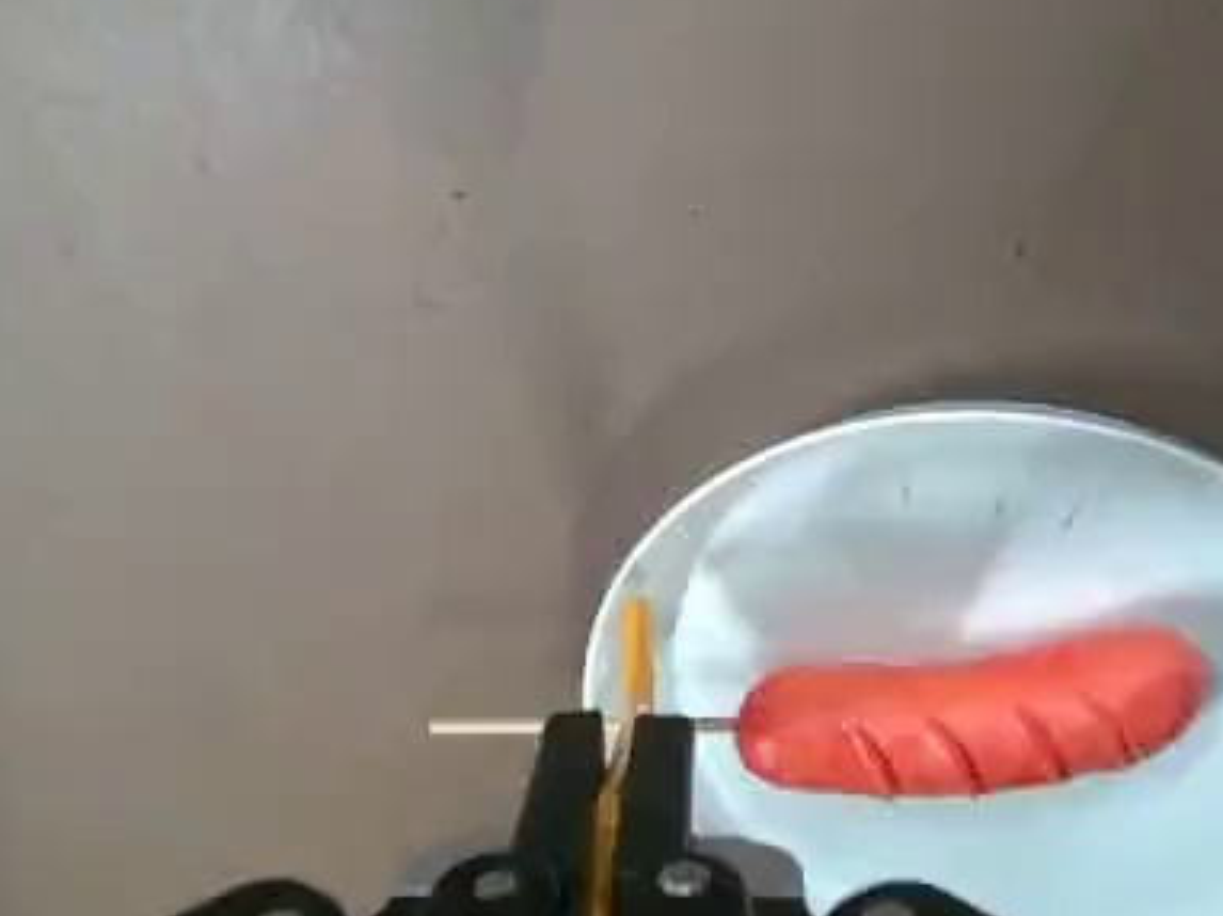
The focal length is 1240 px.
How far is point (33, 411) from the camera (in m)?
0.32
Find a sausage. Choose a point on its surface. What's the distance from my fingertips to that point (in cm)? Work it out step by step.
Where the fingertips would meet: pixel (624, 773), depth ≈ 15.6 cm
Sausage: pixel (1083, 703), depth ≈ 25.4 cm
Forward = object depth − fingertip depth = 25.4 − 15.6 = 9.8 cm
Right of the fingertips ≈ 8.9 cm
Down from the fingertips ≈ 2.0 cm
Total distance = √(forward² + right² + down²) = √(9.8² + 8.9² + 2.0²) = 13.4 cm
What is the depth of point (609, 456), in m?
0.28
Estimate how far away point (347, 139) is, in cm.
26.4
